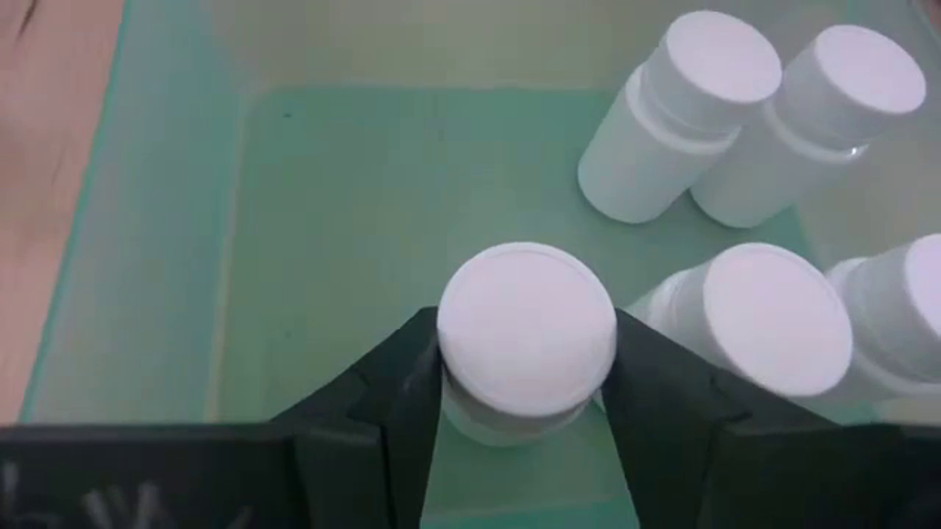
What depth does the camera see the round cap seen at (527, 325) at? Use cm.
It's roughly 9.4 centimetres from the lens.
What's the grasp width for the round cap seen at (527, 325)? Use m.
I'd put it at 0.035 metres.
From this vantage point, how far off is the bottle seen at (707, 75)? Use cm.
That's 13.4 centimetres.
